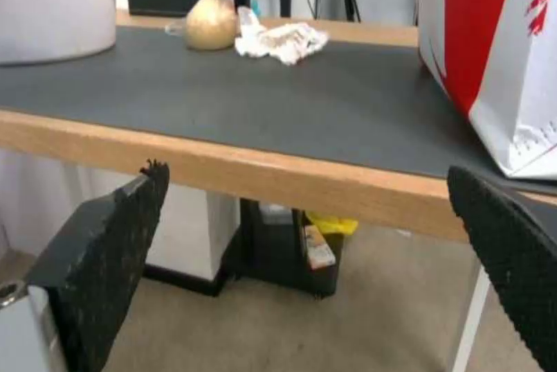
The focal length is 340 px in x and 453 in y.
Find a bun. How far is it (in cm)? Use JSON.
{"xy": [210, 21], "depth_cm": 49.7}
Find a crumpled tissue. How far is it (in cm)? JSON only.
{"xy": [281, 39], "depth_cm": 48.5}
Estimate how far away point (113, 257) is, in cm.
9.0
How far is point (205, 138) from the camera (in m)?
0.261
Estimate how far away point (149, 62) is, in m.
0.454
